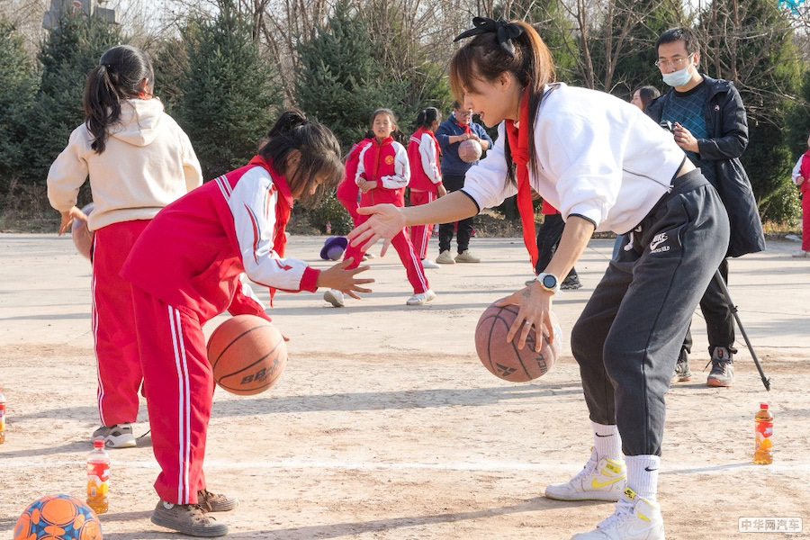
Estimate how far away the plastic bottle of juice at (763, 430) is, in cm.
491.4
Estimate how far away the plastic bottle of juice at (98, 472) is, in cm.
428.9
